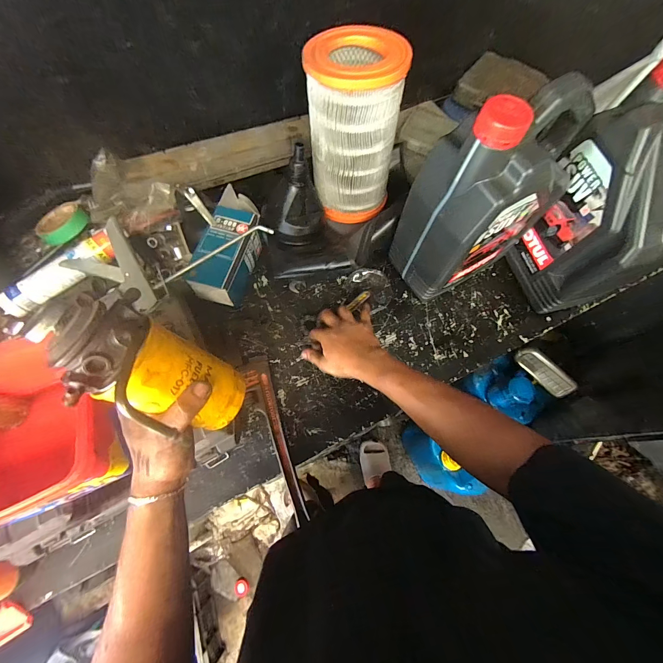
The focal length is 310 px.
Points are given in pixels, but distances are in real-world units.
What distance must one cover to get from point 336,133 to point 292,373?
415mm

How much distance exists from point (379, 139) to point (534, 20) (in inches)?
23.08

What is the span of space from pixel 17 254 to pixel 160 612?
675 mm

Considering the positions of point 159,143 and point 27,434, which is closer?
point 27,434

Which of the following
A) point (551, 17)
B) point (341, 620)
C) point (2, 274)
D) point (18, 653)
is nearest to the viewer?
point (2, 274)

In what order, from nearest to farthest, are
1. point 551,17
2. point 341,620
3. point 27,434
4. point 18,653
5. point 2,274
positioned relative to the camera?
1. point 27,434
2. point 2,274
3. point 341,620
4. point 551,17
5. point 18,653

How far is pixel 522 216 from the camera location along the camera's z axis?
1.536 ft

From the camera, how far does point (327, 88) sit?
1.493 feet

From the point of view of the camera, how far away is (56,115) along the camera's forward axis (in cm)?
51.8

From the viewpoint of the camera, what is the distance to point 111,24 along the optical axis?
0.458 m

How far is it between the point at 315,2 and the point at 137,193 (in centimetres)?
46.0

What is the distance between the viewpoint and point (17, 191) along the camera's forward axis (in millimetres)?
561

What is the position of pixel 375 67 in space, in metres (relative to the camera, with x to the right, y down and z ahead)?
(0.062, -0.377, 0.441)

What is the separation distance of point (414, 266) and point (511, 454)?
348 mm

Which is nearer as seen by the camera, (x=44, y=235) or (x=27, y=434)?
(x=27, y=434)

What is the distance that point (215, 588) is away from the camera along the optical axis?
1.216m

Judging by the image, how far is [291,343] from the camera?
23.53 inches

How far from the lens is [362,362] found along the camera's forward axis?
457mm

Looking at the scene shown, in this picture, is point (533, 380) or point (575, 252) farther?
point (533, 380)

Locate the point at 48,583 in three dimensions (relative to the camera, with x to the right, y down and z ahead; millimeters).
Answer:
(-422, 375, 461)

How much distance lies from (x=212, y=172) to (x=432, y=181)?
17.17 inches

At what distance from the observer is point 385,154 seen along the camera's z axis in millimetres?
553

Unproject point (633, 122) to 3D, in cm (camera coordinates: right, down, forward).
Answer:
(39.3, -27.3, 40.2)
